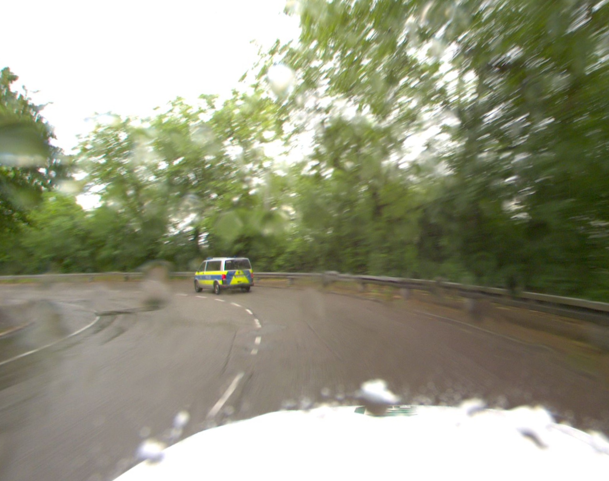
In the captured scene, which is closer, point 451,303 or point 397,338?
point 397,338

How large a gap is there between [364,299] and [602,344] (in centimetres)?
998

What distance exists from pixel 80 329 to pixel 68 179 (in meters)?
11.4

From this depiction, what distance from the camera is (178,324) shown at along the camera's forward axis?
1164cm

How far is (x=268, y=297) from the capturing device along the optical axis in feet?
58.1

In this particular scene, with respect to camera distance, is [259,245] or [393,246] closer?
[393,246]

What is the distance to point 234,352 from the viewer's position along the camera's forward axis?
7203 mm

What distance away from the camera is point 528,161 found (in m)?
7.26

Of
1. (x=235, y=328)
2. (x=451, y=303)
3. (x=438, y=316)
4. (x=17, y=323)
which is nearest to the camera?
(x=438, y=316)

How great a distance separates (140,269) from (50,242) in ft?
31.7

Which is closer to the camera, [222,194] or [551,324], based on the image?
[551,324]

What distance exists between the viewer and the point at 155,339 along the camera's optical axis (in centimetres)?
942

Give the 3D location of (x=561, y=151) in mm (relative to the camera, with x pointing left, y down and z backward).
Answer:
(-4571, -1590, -6096)

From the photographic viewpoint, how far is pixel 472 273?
1194 cm

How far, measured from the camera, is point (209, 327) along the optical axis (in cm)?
1061

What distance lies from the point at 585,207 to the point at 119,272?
3721cm

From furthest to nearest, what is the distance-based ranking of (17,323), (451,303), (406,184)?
1. (406,184)
2. (17,323)
3. (451,303)

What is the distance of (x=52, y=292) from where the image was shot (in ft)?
106

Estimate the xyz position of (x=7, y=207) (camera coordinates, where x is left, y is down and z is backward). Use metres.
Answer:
(14.37, -1.50, -22.57)

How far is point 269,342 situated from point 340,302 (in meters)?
6.59

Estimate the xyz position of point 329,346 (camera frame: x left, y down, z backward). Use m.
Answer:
(-0.49, 1.92, -6.95)

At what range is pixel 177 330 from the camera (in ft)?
34.4

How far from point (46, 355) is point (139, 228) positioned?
36.5 meters
